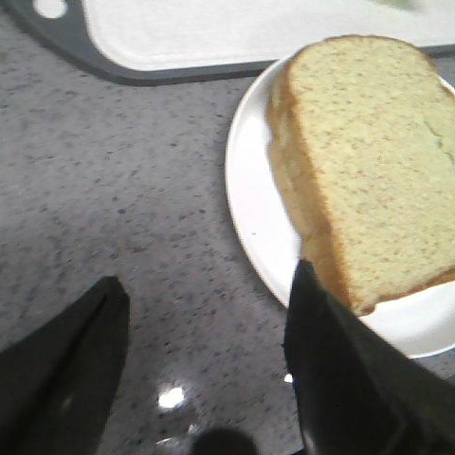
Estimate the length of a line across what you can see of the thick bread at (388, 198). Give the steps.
Real size: about 13.9 cm
Opposite edges: (316, 43), (429, 285)
Size in the image = sqrt((429 - 316)^2 + (285 - 43)^2) = 267 px
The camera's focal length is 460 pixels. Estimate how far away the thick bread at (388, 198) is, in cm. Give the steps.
Depth = focal length * real size / size in the image = 460 * 13.9 / 267 = 23.9 cm
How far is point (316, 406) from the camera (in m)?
0.099
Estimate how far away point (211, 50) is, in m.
0.274
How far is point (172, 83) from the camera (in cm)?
26.6
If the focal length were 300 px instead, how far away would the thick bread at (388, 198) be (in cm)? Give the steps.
Depth = focal length * real size / size in the image = 300 * 13.9 / 267 = 15.6 cm
